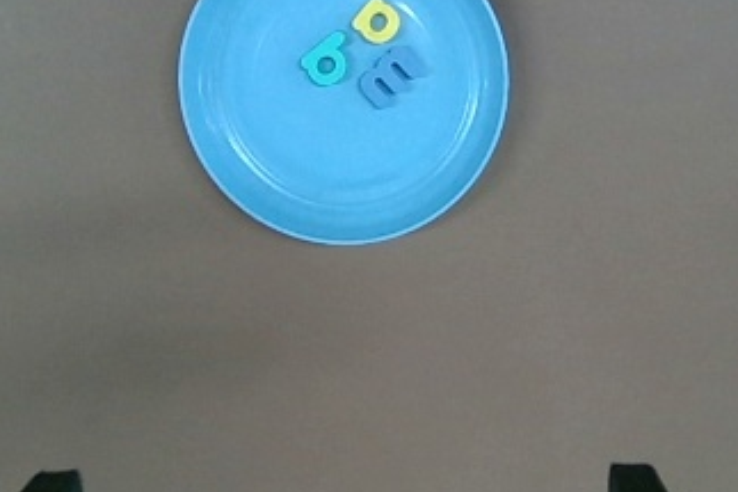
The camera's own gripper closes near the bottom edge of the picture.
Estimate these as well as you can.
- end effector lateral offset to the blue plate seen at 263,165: Left: 8.0 centimeters
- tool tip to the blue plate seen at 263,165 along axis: 39.5 centimeters
